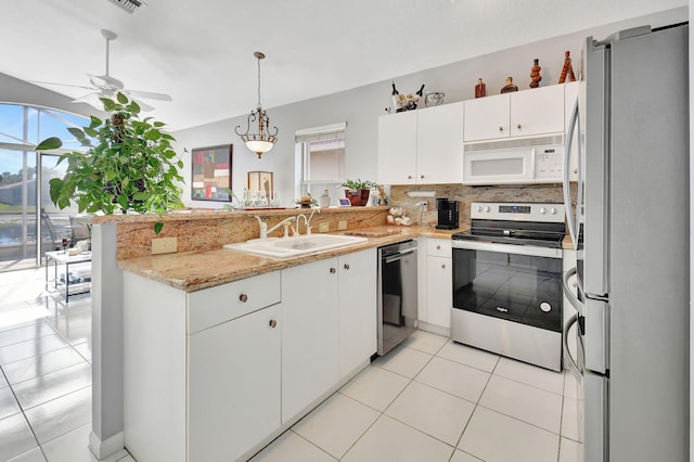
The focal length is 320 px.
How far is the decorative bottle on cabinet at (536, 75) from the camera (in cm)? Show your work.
Opposite edges: (537, 58), (535, 88)
True span ~ 25.8 cm
Span in pixels = sqrt((537 - 535)**2 + (88 - 58)**2) = 30 px
Depth = focal length * true span / span in pixels = 320 * 25.8 / 30 = 275.2 cm
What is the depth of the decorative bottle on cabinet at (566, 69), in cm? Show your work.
Opposite edges: (565, 51), (570, 81)
True span ~ 25.2 cm
Span in pixels = sqrt((570 - 565)**2 + (81 - 51)**2) = 30 px
Depth = focal length * true span / span in pixels = 320 * 25.2 / 30 = 268.8 cm
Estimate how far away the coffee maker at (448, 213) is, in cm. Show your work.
Opposite edges: (447, 197), (447, 229)
True span ~ 30.8 cm
Span in pixels = 229 - 197 = 32 px
Depth = focal length * true span / span in pixels = 320 * 30.8 / 32 = 308.0 cm
